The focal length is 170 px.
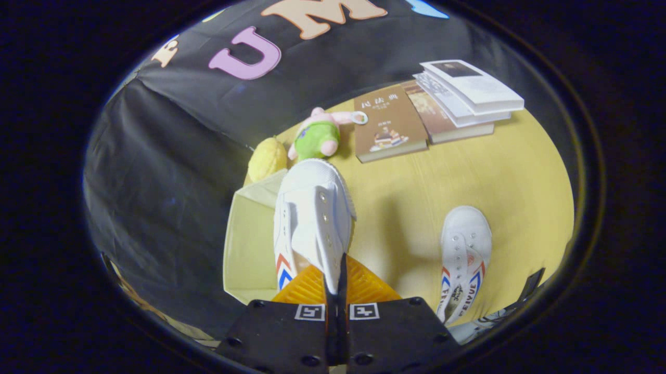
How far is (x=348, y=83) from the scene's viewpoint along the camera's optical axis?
0.573m

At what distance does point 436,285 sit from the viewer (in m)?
0.222

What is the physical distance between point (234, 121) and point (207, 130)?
185 millimetres

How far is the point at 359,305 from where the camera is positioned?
6.7 centimetres

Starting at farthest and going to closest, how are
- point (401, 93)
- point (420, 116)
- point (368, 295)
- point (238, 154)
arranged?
point (238, 154) > point (401, 93) > point (420, 116) > point (368, 295)

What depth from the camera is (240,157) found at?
0.862 m

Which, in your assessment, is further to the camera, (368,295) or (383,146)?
(383,146)

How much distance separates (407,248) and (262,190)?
1.040 feet

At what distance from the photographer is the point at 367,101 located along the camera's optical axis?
446 mm

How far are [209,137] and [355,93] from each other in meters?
0.801

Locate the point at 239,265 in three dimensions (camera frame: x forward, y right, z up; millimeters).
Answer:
(301, -216, -182)

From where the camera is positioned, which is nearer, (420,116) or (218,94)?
(420,116)

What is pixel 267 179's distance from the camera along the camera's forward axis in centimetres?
29.8

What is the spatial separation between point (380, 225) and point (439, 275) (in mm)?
167

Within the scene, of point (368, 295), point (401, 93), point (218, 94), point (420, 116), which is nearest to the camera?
point (368, 295)

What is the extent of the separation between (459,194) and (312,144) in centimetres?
35.0

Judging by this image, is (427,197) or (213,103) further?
(213,103)

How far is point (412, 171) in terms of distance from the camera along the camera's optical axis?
327mm

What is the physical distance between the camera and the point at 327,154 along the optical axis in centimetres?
39.6

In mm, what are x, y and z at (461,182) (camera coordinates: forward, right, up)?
(261, 236, 25)

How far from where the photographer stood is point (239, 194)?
354 millimetres

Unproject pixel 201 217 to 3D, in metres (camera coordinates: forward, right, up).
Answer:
(0.607, -0.640, -0.128)

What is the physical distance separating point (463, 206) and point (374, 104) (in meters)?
0.390
